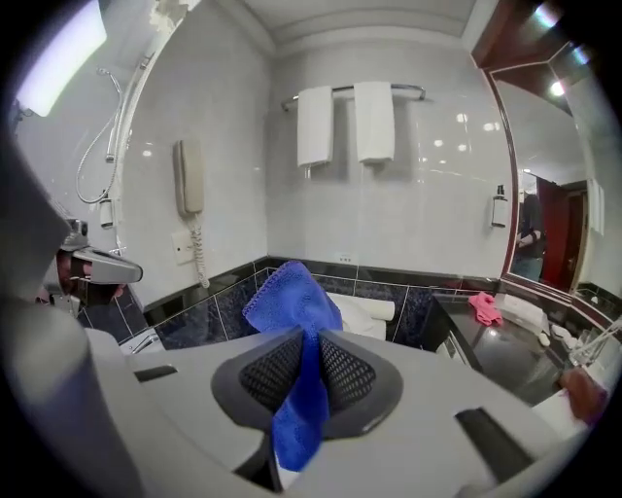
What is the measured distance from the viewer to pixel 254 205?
0.62 meters

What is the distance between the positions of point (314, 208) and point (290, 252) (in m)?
0.24

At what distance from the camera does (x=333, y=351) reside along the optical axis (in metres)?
0.08

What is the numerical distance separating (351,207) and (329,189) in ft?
0.38

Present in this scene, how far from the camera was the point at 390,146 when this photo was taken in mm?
379

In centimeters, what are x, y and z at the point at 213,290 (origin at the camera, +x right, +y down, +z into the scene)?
(-35.5, 13.5, 46.1)

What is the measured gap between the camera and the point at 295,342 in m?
0.09

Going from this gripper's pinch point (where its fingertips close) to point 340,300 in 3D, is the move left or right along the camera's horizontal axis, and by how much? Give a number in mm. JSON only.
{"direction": "right", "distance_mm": 97}

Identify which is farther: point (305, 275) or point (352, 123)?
point (352, 123)

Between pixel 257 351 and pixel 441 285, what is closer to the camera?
pixel 257 351

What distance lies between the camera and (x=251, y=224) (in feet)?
2.04

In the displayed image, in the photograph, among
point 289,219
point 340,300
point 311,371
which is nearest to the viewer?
point 311,371

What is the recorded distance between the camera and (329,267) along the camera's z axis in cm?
65.2

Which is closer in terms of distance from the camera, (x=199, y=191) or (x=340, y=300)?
(x=199, y=191)

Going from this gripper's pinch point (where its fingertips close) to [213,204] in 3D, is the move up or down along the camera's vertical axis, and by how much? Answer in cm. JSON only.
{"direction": "up", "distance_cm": 21.6}

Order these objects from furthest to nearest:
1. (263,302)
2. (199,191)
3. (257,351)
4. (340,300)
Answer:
(340,300) → (199,191) → (263,302) → (257,351)

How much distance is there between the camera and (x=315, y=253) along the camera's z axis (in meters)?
0.66

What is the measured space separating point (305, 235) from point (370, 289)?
0.37 m

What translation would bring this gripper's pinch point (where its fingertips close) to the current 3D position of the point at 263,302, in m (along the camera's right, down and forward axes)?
(-0.035, -0.009, 0.014)

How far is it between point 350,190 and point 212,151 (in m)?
0.52

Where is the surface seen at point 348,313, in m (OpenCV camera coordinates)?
(0.112, 0.190, 0.432)

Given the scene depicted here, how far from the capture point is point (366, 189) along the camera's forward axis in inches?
20.71

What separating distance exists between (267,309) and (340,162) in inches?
23.77

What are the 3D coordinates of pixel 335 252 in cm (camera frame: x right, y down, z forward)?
(10.1, -0.1, 62.9)

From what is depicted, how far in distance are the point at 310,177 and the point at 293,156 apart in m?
0.14

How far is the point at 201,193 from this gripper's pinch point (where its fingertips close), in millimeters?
432

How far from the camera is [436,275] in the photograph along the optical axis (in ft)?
1.63
